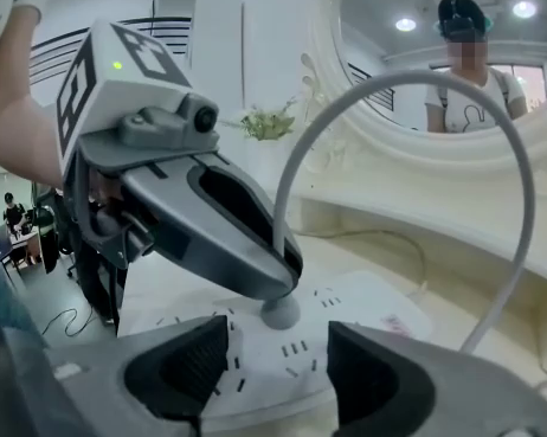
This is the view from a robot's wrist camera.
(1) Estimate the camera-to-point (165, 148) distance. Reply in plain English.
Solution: It's about 10.7 cm away.
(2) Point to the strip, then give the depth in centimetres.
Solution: (371, 302), 11.3 cm
